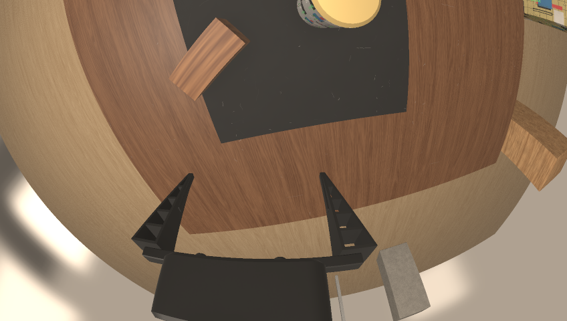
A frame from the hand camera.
Question: What's the distance to the can @ (337, 13) from the camera position?
Answer: 13.5cm or so.

Question: What's the distance to the block @ (208, 57) from the camera position?
Answer: 21.4cm or so.

Question: What's the distance to the spot at (380, 68) from the camera position?
Answer: 27.5cm or so.

Question: What's the distance to the spot at (263, 95) from the camera position?
Answer: 30.2cm or so.

Question: What's the distance to the spot at (277, 106) from the camera position?
Answer: 31.4cm or so.

Question: What's the distance to the spot at (97, 105) from the camera position?
Answer: 96.0cm or so.

Question: what depth is the spot at (281, 55) at
Answer: Its depth is about 26.6cm.

Question: Quick one: how much further out is the spot at (251, 231) than the spot at (314, 51)?
Answer: Looks like 150.1cm.

